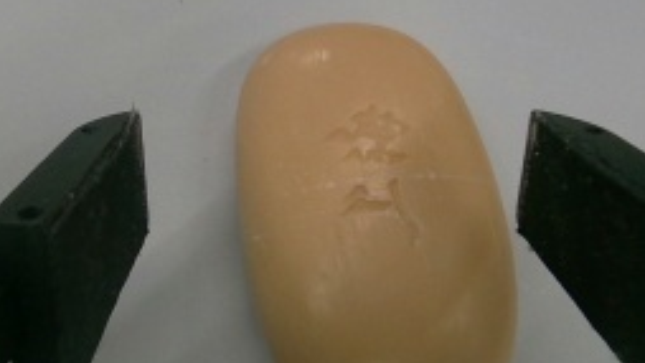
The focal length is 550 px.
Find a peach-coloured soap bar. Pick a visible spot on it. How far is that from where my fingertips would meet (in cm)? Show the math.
Where the fingertips would meet: at (321, 151), depth ≈ 11.4 cm
Peach-coloured soap bar: at (374, 222), depth ≈ 11.0 cm
Forward = object depth − fingertip depth = 11.0 − 11.4 = -0.4 cm
Right of the fingertips ≈ 1.0 cm
Down from the fingertips ≈ 1.4 cm
Straight-line distance = √(forward² + right² + down²) = √((-0.4)² + 1.0² + 1.4²) = 1.8 cm
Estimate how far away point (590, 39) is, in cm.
16.6
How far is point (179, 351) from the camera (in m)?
0.12
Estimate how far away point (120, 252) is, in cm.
8.6
